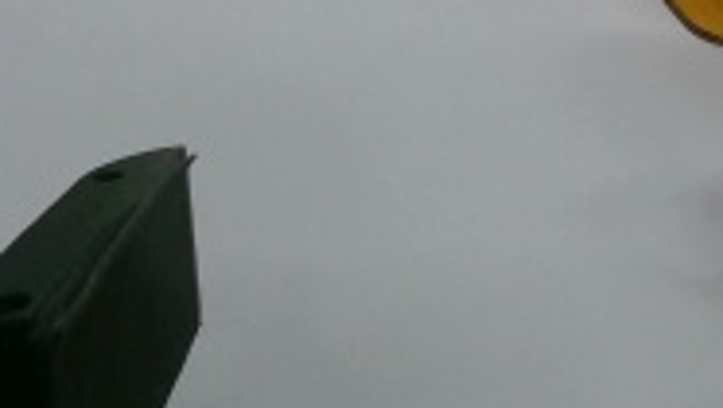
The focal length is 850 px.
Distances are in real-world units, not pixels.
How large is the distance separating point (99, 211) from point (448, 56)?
0.697ft

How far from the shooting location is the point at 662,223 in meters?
0.245

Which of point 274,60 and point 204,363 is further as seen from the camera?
point 274,60

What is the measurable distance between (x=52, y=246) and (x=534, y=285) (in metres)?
0.159

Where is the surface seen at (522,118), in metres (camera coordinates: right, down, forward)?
(0.052, -0.028, 0.267)

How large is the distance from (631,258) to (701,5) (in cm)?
16.0

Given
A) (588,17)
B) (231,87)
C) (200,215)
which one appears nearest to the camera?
(200,215)

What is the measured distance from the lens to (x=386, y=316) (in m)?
0.203

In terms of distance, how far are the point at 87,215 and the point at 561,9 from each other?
271 millimetres

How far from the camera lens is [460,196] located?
23.6cm

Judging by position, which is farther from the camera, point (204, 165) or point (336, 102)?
point (336, 102)

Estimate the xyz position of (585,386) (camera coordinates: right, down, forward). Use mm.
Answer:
(53, 43, 200)

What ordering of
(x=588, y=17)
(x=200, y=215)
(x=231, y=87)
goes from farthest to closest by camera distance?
(x=588, y=17) > (x=231, y=87) > (x=200, y=215)

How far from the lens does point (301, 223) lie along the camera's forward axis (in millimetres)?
218

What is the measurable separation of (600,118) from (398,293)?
11.0 cm

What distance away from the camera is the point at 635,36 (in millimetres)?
318

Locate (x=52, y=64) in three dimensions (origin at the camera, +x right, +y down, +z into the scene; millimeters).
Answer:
(-86, -40, 241)

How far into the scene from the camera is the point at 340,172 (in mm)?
233

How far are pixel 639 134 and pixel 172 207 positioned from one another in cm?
21.3

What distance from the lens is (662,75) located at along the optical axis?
30.2 cm

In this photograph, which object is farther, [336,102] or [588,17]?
[588,17]

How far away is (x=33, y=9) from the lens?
0.256 meters

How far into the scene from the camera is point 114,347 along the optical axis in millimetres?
79
